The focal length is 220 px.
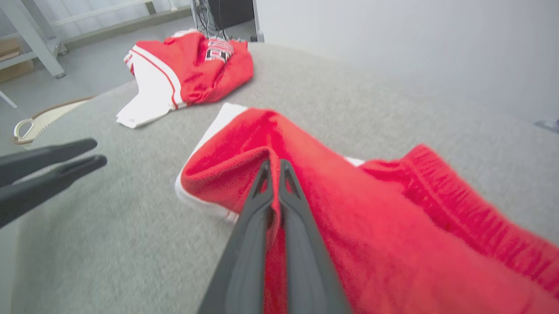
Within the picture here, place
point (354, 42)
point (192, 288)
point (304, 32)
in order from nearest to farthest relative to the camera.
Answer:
point (192, 288) < point (354, 42) < point (304, 32)

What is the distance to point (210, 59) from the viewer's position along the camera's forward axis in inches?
11.55

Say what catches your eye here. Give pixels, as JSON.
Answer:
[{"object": "garment", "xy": [371, 218]}]

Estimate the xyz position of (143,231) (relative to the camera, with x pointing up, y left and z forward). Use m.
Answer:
(-0.059, 0.102, 0.160)

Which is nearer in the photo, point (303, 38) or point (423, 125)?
point (423, 125)

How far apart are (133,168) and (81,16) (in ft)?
8.21

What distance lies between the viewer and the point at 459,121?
217 mm

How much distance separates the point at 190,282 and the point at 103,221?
103 mm

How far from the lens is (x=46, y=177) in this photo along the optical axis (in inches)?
5.32

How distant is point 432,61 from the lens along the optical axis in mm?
492

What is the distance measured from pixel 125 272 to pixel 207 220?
63 mm

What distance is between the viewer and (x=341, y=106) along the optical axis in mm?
250

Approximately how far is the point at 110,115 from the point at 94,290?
0.24m

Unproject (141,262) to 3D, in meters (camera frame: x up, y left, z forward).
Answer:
(-0.075, 0.094, 0.144)

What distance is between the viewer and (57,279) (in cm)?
14.6

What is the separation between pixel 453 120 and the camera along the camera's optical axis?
22.0cm

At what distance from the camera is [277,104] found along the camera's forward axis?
0.26 metres

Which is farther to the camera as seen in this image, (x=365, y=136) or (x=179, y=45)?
(x=179, y=45)
